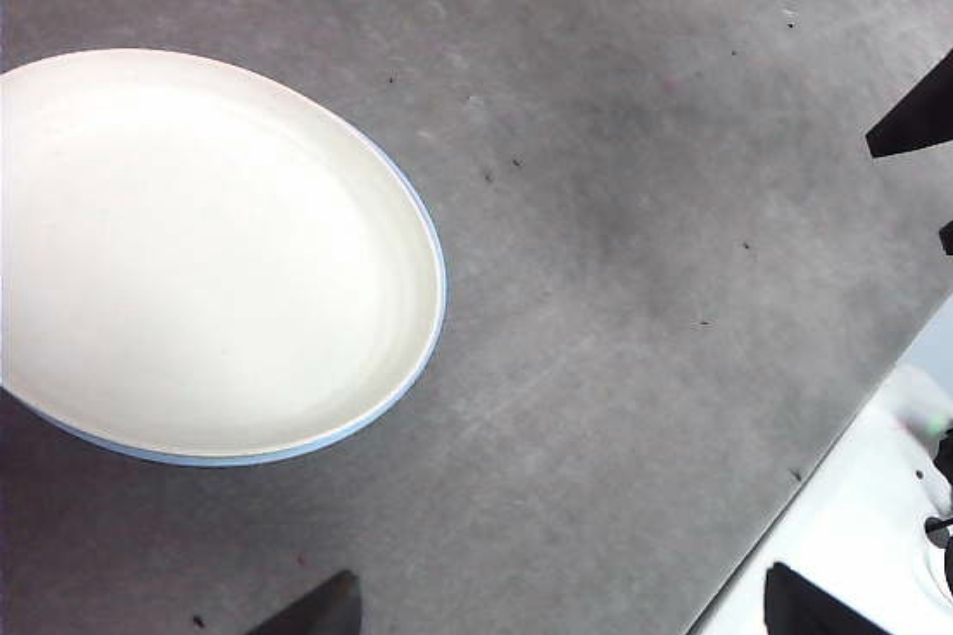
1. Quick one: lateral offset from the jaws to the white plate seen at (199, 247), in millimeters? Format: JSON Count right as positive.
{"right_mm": -147}
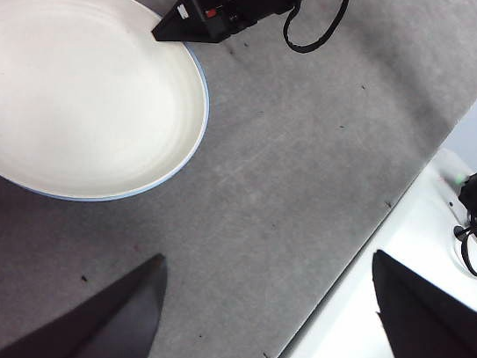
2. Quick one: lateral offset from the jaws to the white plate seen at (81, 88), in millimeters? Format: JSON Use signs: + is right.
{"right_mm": -156}
